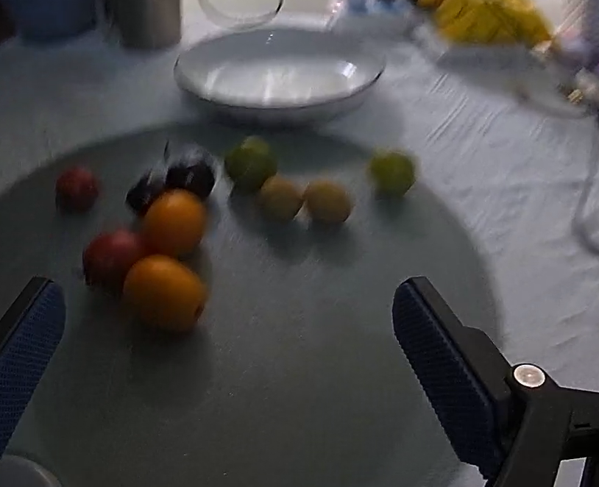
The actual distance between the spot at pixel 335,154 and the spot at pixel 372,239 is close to 3.4 inches.
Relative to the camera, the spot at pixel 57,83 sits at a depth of 15.3 inches.
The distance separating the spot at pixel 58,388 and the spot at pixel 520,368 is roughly 7.2 inches.
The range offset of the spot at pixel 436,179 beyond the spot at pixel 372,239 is 1.7 inches.
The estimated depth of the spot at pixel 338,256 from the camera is 9.6 inches.
